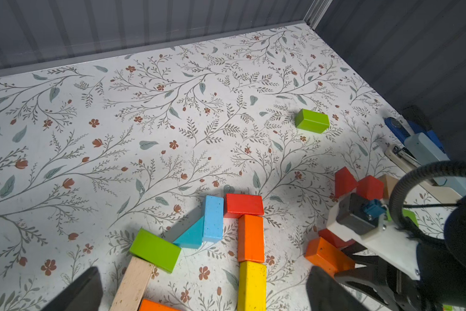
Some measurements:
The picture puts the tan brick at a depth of 24.2 centimeters.
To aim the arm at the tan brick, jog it 8.1 centimeters left and 14.9 centimeters down.
